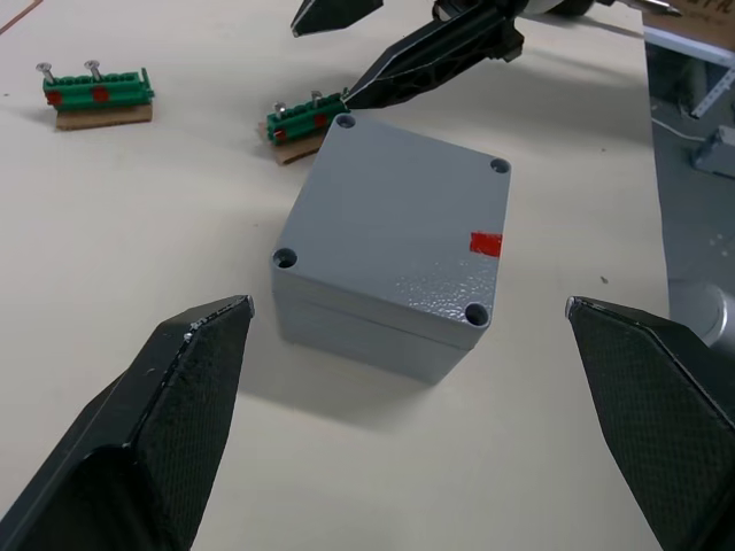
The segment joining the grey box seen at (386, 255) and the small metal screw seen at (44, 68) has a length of 19.8 centimetres.
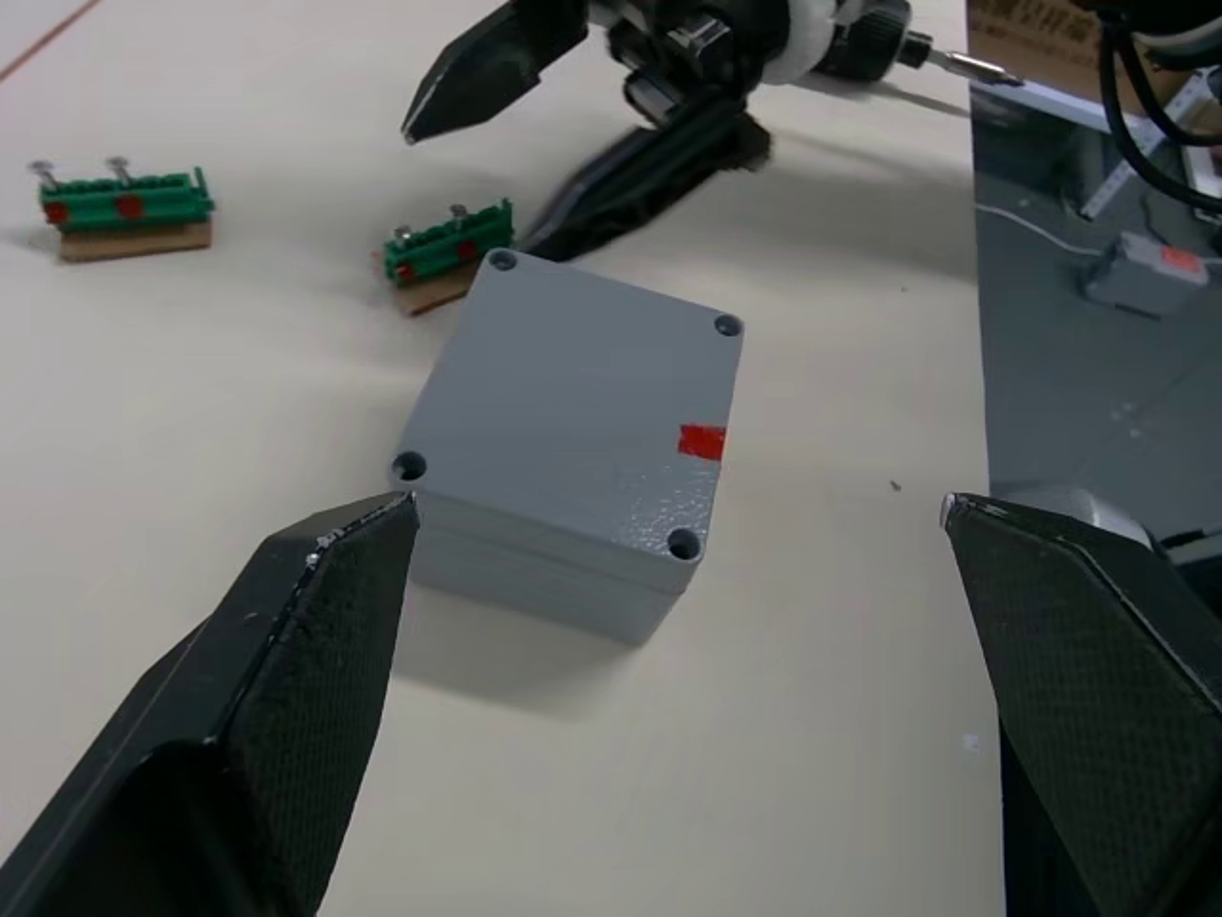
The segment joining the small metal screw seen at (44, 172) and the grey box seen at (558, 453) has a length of 19.6 centimetres.
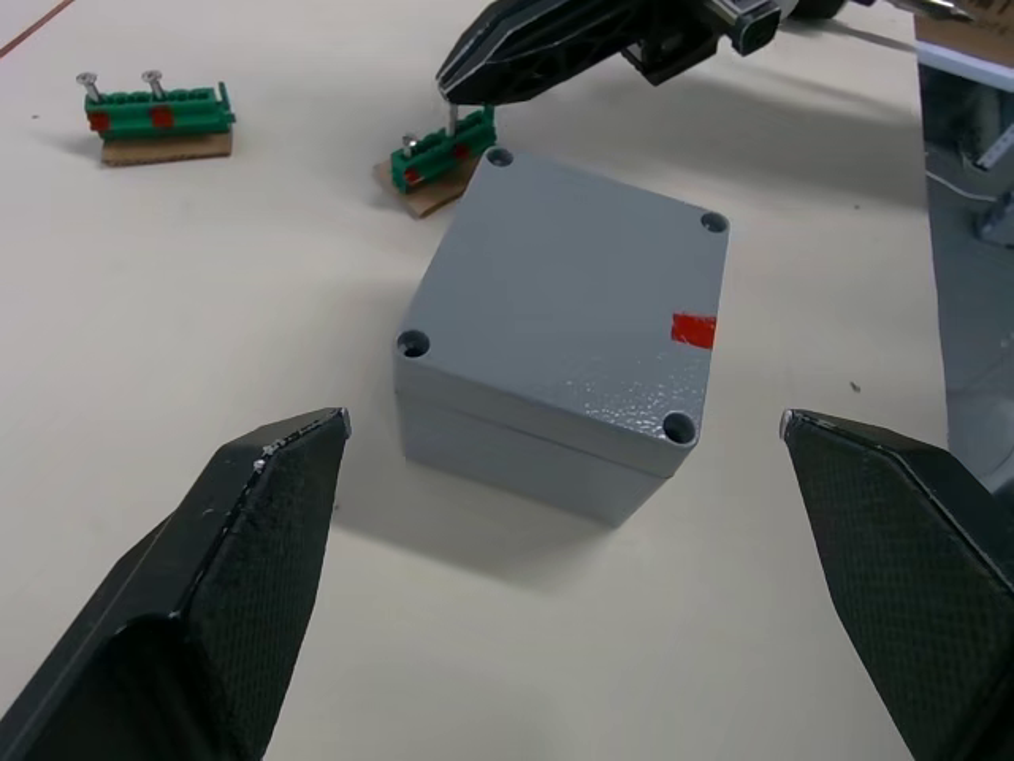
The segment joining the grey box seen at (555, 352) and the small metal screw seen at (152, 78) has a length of 18.4 centimetres.
